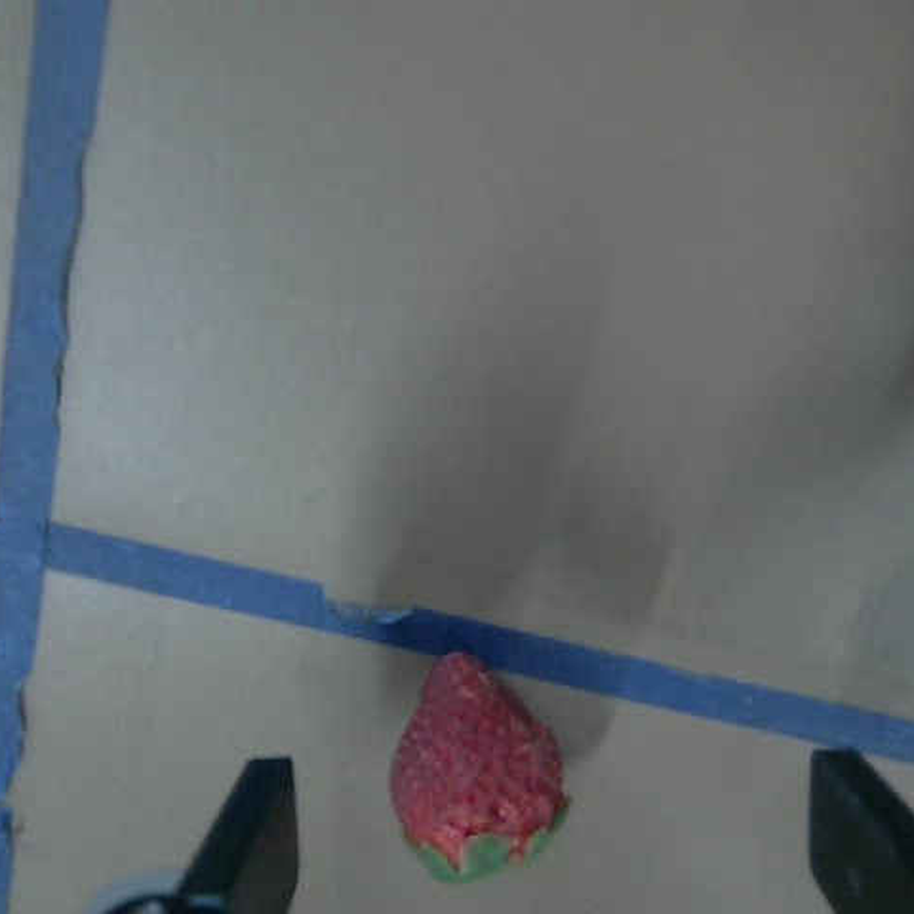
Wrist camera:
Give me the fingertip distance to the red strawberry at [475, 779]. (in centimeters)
2.1 centimetres.
